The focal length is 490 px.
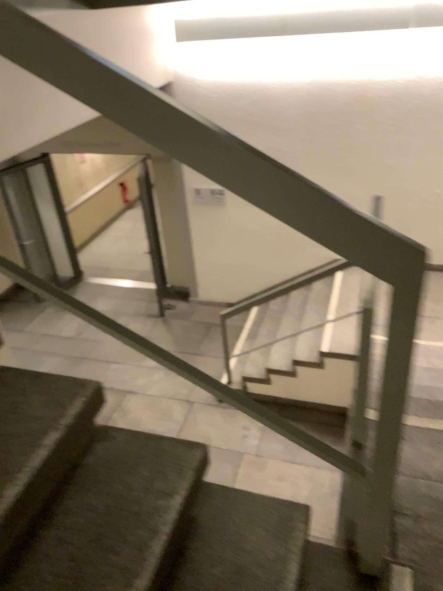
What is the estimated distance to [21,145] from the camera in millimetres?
3463

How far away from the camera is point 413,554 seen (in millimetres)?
1580

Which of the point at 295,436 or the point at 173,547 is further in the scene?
the point at 173,547

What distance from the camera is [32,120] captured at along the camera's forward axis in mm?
3510

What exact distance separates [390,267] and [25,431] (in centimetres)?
93

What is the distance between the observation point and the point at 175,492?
4.03 ft

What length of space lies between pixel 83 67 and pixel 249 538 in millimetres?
1133

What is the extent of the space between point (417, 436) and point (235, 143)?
1.57 m

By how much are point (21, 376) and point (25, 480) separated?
1.27ft

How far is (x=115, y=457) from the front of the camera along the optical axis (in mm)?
1321

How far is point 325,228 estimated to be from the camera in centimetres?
84

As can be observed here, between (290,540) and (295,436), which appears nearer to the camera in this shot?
(295,436)

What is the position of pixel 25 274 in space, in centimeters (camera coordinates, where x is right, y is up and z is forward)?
(-47, 3, 119)

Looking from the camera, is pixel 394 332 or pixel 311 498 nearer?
pixel 394 332

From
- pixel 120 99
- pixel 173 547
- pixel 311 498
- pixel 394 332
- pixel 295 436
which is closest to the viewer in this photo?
pixel 120 99

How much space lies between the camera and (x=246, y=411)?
1.17m

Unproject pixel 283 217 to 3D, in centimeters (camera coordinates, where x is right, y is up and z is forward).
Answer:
(11, 13, 87)

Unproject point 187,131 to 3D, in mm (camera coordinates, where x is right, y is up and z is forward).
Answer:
(-56, 264, 831)

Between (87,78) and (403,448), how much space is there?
171 centimetres

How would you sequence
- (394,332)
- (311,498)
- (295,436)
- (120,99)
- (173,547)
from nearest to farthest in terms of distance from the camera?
(120,99), (394,332), (295,436), (173,547), (311,498)

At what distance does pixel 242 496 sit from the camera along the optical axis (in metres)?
1.35

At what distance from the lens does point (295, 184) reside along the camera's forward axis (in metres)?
0.82

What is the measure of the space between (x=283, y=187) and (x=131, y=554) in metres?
0.84
